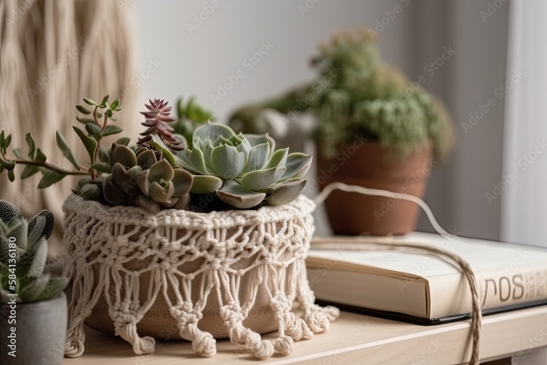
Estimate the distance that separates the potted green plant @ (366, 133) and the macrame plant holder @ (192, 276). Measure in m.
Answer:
approx. 0.387 m
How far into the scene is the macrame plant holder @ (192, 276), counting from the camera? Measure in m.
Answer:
approx. 0.593 m
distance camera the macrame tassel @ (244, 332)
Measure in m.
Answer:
approx. 0.599 m
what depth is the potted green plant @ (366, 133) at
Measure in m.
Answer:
approx. 0.927 m
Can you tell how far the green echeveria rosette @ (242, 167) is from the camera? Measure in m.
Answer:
approx. 0.615 m
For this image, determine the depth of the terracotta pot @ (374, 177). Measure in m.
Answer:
approx. 0.929 m
